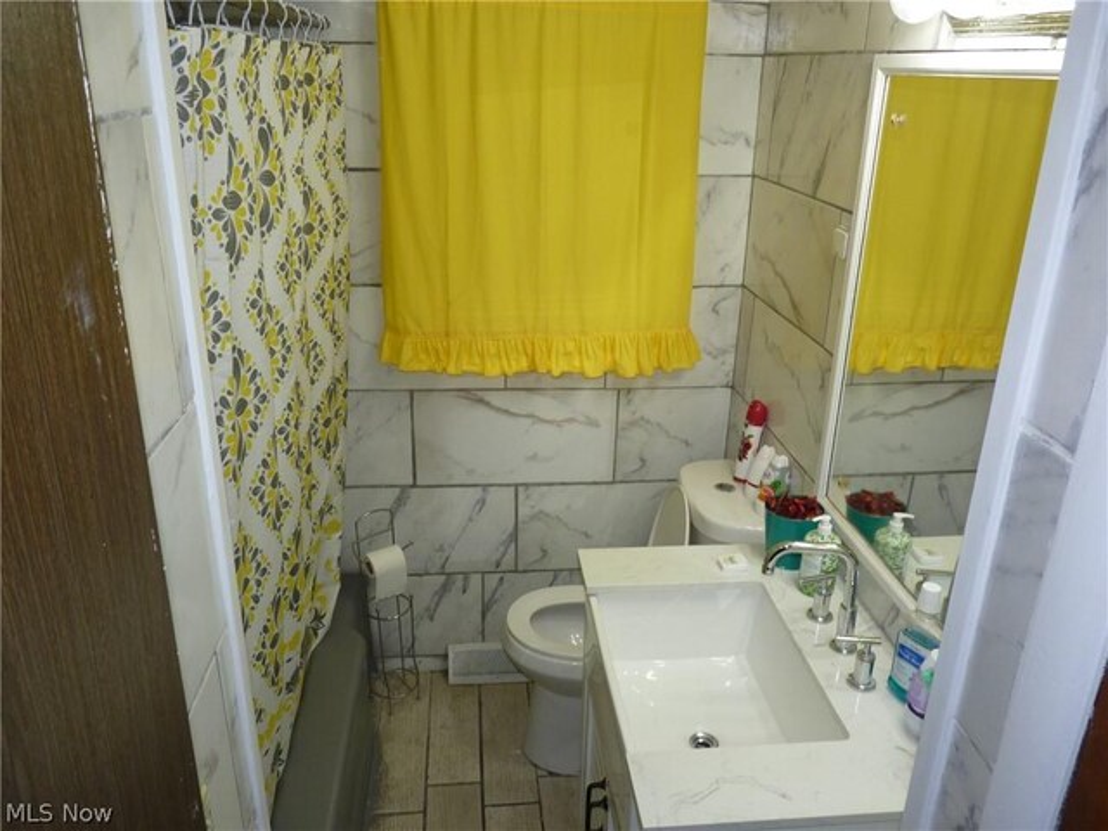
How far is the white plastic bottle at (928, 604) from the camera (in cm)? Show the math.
Opposite edges: (931, 580), (927, 623)
True span: about 7.8 cm
Span in the image = sqrt((931 - 927)^2 + (623 - 580)^2) = 43 px
Focal length: about 890 px
Distance = focal length * true span / span in the image = 890 * 7.8 / 43 = 161.4 cm
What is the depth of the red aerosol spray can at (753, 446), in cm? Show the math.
Opposite edges: (760, 400), (739, 484)
True span: about 24.4 cm
Span in the image = sqrt((760 - 739)^2 + (484 - 400)^2) = 87 px
Distance = focal length * true span / span in the image = 890 * 24.4 / 87 = 249.6 cm
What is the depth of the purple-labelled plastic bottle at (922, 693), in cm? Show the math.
Opposite edges: (934, 649), (913, 737)
True span: about 16.2 cm
Span in the image = sqrt((934 - 913)^2 + (737 - 649)^2) = 90 px
Distance = focal length * true span / span in the image = 890 * 16.2 / 90 = 160.2 cm
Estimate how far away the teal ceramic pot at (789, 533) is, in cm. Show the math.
Opposite edges: (791, 517), (780, 569)
True span: about 11.9 cm
Span in the image = sqrt((791 - 780)^2 + (569 - 517)^2) = 53 px
Distance = focal length * true span / span in the image = 890 * 11.9 / 53 = 199.8 cm
